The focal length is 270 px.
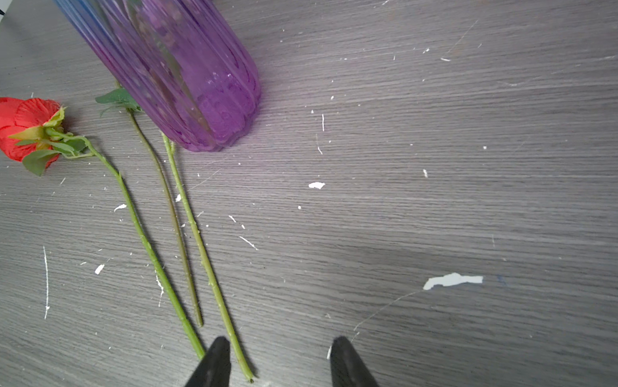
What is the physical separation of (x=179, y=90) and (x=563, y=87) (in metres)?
0.277

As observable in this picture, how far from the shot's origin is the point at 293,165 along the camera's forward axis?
0.773 feet

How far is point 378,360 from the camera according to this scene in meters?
0.175

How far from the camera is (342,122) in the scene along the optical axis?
23.9 centimetres

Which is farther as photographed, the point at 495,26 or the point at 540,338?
the point at 495,26

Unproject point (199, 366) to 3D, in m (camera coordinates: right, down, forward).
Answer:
(-0.031, 0.045, 0.071)

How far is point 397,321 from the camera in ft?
0.590

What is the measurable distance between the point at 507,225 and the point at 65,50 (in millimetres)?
621

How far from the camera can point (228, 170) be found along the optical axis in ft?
0.820

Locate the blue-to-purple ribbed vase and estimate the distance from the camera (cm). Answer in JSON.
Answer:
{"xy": [173, 50], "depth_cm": 17.8}

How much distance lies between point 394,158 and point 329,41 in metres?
0.138

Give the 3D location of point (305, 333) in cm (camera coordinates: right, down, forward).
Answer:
(-0.3, 9.3, 18.9)

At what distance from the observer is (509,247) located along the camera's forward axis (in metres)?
0.182

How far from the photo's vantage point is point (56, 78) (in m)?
0.383

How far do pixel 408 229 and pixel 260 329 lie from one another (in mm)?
127

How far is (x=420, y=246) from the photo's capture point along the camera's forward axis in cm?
19.2

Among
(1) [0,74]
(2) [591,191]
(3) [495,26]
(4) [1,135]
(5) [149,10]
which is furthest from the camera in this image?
(1) [0,74]

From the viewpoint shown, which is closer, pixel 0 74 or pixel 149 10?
pixel 149 10
